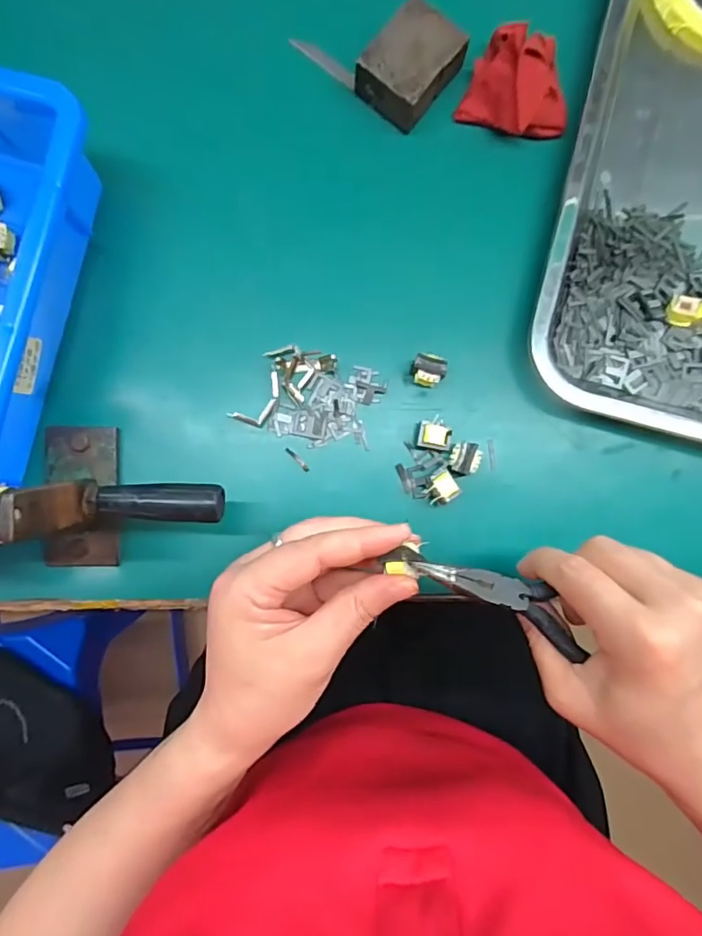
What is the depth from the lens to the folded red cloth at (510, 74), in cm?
32.0
